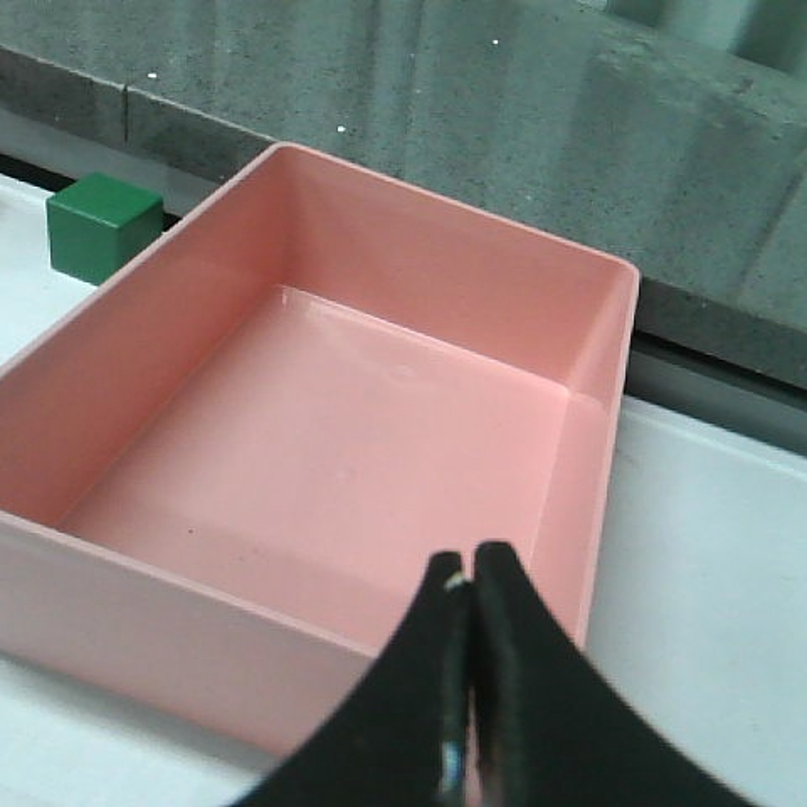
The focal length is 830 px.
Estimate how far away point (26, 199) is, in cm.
57.5
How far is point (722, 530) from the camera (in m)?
0.502
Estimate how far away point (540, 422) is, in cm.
52.7
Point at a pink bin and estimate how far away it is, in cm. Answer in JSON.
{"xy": [357, 374], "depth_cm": 51.6}
